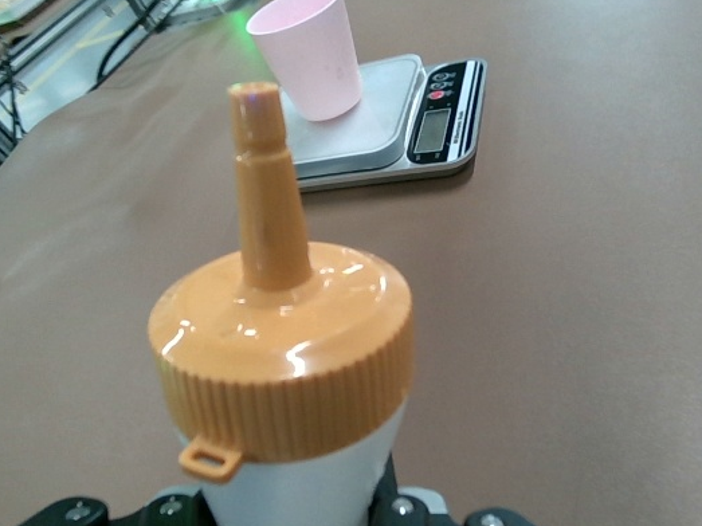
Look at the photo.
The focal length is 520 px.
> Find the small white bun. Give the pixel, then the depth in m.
This photo doesn't show any small white bun.
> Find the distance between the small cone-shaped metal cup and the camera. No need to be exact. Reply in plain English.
I don't see any small cone-shaped metal cup in this image.
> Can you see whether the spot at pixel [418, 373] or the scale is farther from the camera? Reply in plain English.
Comparing the spot at pixel [418, 373] with the scale, the object at greater depth is the scale.
